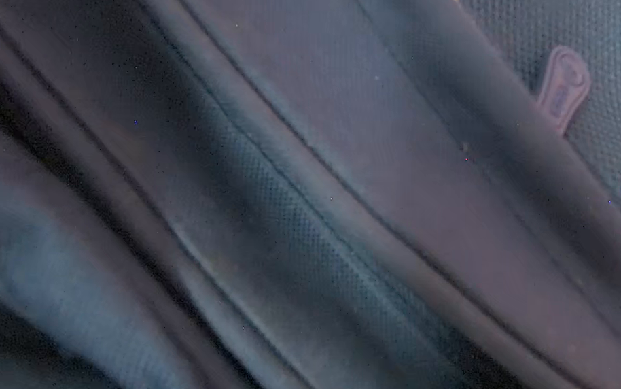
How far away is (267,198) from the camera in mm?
87

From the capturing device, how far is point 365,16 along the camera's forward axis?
0.083 m

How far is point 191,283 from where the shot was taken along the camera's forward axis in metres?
0.088

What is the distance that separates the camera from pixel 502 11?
0.321 feet

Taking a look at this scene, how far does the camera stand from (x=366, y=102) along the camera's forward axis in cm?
8.2

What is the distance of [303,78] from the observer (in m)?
0.079

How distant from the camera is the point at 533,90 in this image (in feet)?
0.317

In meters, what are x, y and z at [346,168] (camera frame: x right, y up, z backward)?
(0.007, 0.004, -0.080)

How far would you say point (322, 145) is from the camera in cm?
7.9

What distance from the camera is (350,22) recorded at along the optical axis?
83 mm

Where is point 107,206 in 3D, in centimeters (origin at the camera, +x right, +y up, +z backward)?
(-3.5, -0.2, -8.8)
